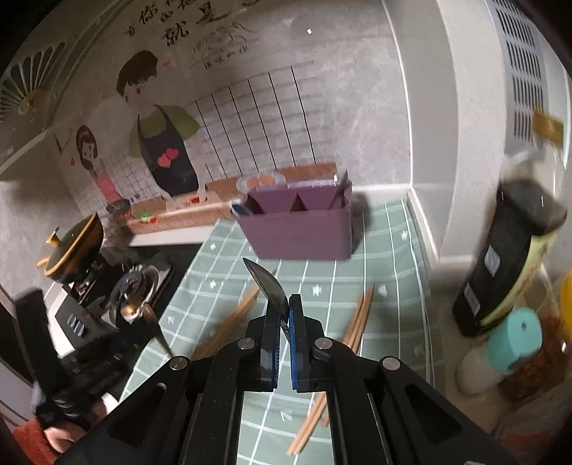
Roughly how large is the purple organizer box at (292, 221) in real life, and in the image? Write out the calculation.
Real span ≈ 17.6 cm
Endpoints: (238, 222), (350, 221)
Span in the image = √((350 − 238)² + (222 − 221)²) = 112 px
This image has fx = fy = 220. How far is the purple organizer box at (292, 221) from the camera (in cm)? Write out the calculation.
Depth = focal length × real span ÷ span in the image = 220 × 17.6 ÷ 112 = 34.6 cm
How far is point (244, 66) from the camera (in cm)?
29.2
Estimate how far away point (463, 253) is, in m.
0.218
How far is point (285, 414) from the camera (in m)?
0.200
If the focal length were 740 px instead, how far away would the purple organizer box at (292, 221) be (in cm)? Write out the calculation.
Depth = focal length × real span ÷ span in the image = 740 × 17.6 ÷ 112 = 116.3 cm
